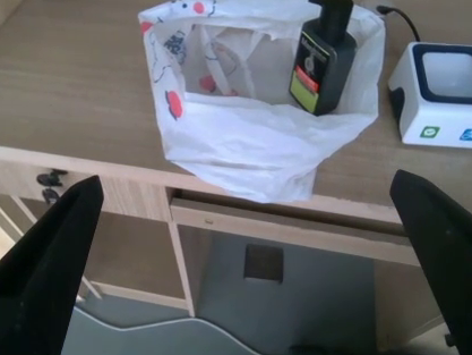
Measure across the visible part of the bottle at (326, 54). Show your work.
Real span ~ 6.4 cm
Edges: (297, 48), (352, 60)
Apparent span = sqrt((352 - 297)**2 + (60 - 48)**2) = 56 px
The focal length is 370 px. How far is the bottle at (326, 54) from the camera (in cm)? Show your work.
Depth = focal length * real span / apparent span = 370 * 6.4 / 56 = 42.3 cm
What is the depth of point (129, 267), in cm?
100.1
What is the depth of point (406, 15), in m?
0.61
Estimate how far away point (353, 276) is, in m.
1.11
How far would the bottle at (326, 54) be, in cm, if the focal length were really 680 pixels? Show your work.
Depth = focal length * real span / apparent span = 680 * 6.4 / 56 = 77.7 cm
